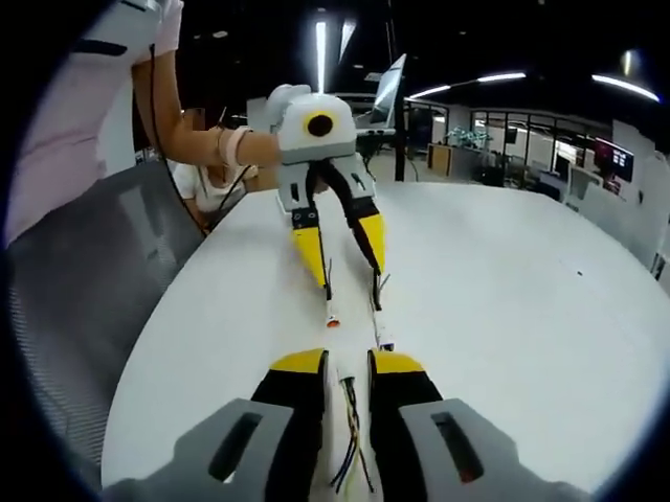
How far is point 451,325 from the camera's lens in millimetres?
167

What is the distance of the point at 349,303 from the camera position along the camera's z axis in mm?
198

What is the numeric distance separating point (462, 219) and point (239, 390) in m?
0.423

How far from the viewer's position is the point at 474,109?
4.356 metres

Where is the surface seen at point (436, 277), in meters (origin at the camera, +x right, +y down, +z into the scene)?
(0.102, 0.026, 0.226)

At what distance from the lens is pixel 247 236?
0.325 metres

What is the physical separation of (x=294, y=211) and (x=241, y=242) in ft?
0.540

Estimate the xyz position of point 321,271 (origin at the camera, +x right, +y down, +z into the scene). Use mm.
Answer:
(-16, 13, 170)

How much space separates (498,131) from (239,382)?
639.1 cm

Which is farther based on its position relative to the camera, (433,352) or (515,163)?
(515,163)

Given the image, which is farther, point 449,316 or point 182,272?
point 182,272

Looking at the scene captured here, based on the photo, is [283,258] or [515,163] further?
[515,163]

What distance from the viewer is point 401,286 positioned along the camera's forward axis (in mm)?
218

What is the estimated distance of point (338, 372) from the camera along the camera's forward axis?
0.452ft

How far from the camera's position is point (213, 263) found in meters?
0.262

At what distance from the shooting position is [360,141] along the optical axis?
0.553m

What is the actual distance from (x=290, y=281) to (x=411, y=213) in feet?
0.878

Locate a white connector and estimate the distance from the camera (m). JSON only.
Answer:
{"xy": [383, 337], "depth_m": 0.164}
